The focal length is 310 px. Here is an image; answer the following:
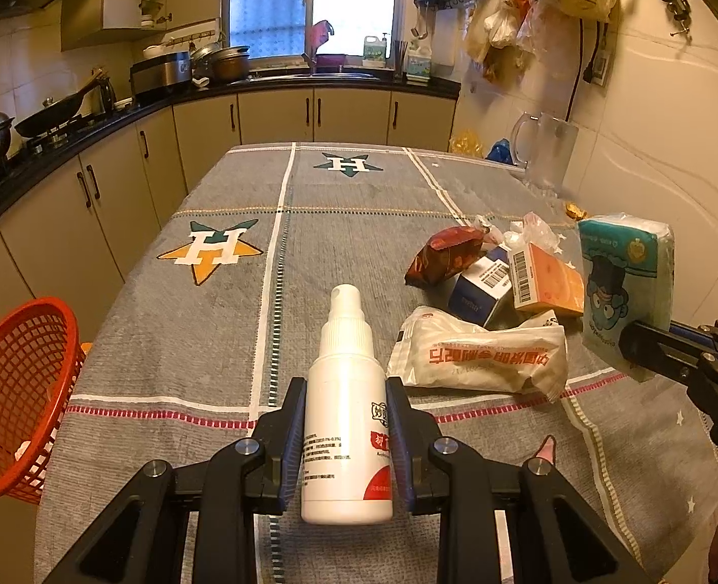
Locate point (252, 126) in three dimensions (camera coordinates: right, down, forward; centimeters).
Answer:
(-51.7, -82.4, 132.3)

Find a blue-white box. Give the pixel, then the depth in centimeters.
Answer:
(483,288), 21.0 centimeters

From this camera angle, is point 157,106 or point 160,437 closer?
point 160,437

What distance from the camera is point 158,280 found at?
0.23 meters

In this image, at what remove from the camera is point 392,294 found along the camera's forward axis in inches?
9.70

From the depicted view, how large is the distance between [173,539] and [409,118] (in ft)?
5.40

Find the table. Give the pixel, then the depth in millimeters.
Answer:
(349, 207), 352 millimeters

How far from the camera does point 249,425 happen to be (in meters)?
0.15

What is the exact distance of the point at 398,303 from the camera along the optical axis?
0.785 feet

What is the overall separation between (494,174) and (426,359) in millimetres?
487

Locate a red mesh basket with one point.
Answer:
(9, 400)

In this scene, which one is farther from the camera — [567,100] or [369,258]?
[567,100]

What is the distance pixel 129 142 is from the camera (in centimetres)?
88.0

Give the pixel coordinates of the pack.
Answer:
[625, 283]

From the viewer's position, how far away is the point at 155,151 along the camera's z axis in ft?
3.63

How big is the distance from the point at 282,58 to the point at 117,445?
2.19 m

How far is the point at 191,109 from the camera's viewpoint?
1.20 meters

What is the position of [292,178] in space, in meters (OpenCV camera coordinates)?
(-0.090, -0.157, 0.405)

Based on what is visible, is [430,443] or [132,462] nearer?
[430,443]

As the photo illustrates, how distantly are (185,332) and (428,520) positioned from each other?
194mm

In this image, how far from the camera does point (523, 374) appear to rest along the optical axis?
17.1cm

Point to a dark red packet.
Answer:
(445,255)

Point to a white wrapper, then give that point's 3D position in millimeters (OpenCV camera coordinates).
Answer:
(481, 354), at (74, 37, 176)
